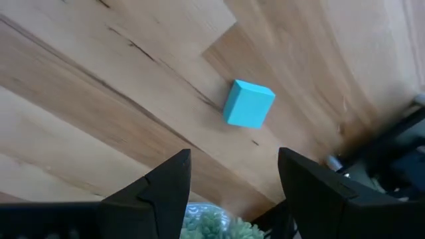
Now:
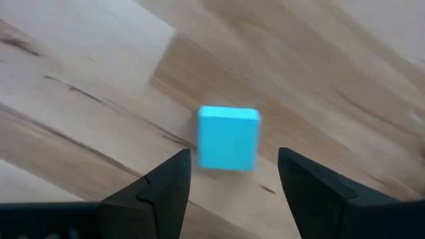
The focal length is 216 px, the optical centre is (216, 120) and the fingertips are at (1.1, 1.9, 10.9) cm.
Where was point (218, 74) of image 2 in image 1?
[254, 59]
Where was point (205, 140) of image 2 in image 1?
[236, 105]
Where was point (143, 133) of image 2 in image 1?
[181, 93]
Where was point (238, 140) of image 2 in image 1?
[258, 107]
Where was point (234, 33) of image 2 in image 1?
[272, 34]
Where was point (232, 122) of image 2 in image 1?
[260, 95]
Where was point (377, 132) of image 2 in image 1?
[325, 112]
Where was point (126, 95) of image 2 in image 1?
[179, 60]
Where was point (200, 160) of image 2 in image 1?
[227, 119]
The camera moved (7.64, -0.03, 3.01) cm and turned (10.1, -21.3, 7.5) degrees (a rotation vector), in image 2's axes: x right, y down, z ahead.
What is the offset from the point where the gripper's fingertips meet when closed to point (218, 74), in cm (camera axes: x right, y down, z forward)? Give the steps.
Same point in image 1: (254, 59)
Lens distortion: small
Corrected for the turn = (254, 59) rotated by (-10.1, 21.3, -7.5) degrees = (336, 83)
Disparity in x = 336 - 218 = 118 px
Pixels from centre = 336 - 216 = 120 px
Depth = (focal length · move right - pixels from centre · move ahead) / disparity = (216 · 7.64 - 120 · 3.01) / 118 = (1650.24 - 361.2) / 118 = 1289.04 / 118 = 10.9 cm
Right of the camera = (x - centre x) · depth / focal length = (218 - 216) · 10.9 / 216 = 0.1 cm
Down from the camera = (y - centre y) · depth / focal length = (74 - 120) · 10.9 / 216 = -2.3 cm
Offset = (right, down, depth) - fingertips = (0.1, -2.3, 10.9) - (1.1, 1.9, 10.9) = (-1.0, -4.2, 0.0) cm
Between the fingers? no
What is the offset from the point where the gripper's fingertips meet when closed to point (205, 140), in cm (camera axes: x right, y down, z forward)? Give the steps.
Same point in image 1: (236, 105)
Lens distortion: small
Corrected for the turn = (236, 105) rotated by (-10.1, 21.3, -7.5) degrees = (324, 135)
Disparity in x = 324 - 205 = 119 px
Pixels from centre = 324 - 216 = 108 px
Depth = (focal length · move right - pixels from centre · move ahead) / disparity = (216 · 7.64 - 108 · 3.01) / 119 = (1650.24 - 325.08) / 119 = 1325.16 / 119 = 11.1 cm
Right of the camera = (x - centre x) · depth / focal length = (205 - 216) · 11.1 / 216 = -0.6 cm
Down from the camera = (y - centre y) · depth / focal length = (140 - 120) · 11.1 / 216 = 1.0 cm
Offset = (right, down, depth) - fingertips = (-0.6, 1.0, 11.1) - (1.1, 1.9, 10.9) = (-1.7, -0.9, 0.2) cm
Between the fingers? yes
